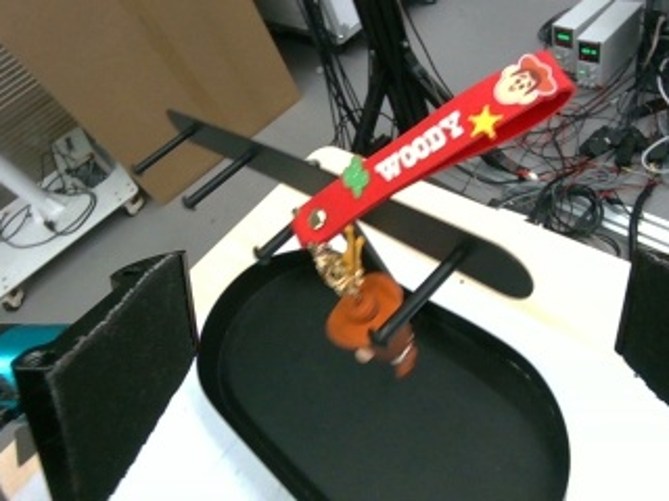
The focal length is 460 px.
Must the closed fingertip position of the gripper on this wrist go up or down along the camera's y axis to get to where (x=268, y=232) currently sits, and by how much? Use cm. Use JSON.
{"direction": "up", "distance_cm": 2.8}

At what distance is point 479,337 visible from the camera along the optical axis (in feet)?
0.98

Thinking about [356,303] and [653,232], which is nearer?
[356,303]

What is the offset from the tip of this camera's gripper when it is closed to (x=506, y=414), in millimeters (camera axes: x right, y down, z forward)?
(93, 94, 166)

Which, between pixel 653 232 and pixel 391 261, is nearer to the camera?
pixel 391 261

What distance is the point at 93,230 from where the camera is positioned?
1.85m

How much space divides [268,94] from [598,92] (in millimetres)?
1175

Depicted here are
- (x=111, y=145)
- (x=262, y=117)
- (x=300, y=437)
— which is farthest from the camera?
(x=262, y=117)

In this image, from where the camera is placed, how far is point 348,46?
2.05m

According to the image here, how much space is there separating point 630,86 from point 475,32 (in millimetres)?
737

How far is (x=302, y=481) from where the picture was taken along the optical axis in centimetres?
30.4

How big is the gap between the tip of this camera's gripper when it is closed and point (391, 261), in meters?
0.29

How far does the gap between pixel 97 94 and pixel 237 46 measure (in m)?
0.50

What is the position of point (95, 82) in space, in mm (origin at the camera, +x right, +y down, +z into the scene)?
(-751, -529, 1456)

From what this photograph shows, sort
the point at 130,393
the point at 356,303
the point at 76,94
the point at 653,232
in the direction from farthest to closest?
the point at 76,94
the point at 653,232
the point at 356,303
the point at 130,393

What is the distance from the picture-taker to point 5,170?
5.568ft

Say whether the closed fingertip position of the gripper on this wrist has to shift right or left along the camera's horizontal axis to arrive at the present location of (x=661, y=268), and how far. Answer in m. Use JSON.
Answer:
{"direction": "right", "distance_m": 0.045}

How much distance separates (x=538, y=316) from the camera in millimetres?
324

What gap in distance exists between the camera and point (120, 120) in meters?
1.55

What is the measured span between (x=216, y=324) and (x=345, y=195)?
27.2cm

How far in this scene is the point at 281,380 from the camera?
1.185 feet

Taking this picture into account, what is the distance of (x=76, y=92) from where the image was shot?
1.44 m

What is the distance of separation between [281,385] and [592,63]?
1439mm

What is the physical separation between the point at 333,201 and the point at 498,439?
0.20 meters

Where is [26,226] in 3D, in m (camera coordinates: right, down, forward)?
(-1.246, -0.097, 1.887)

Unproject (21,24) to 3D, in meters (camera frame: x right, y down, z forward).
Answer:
(-0.859, -0.625, 1.286)

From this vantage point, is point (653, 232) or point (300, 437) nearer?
point (300, 437)
